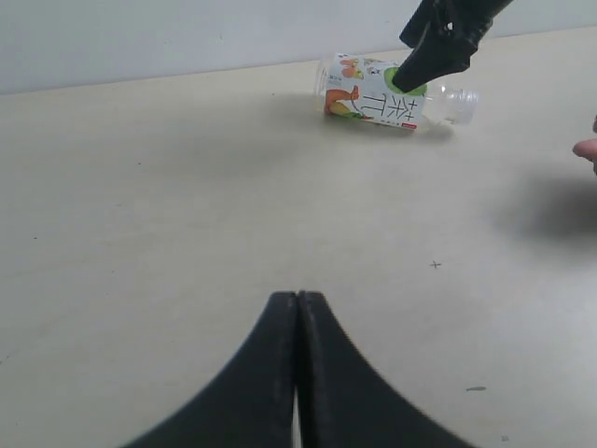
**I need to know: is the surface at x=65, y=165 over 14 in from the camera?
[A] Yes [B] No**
[A]

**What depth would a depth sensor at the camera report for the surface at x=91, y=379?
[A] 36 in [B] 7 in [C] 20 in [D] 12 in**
[D]

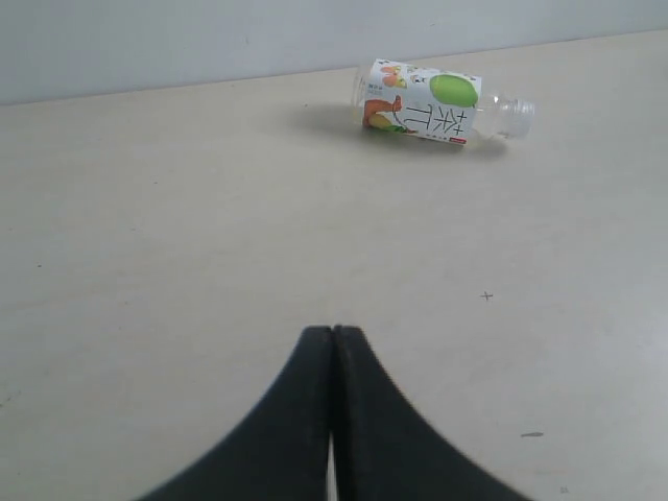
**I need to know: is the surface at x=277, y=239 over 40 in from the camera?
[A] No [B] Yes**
[A]

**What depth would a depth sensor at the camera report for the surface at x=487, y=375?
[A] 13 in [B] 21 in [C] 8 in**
[A]

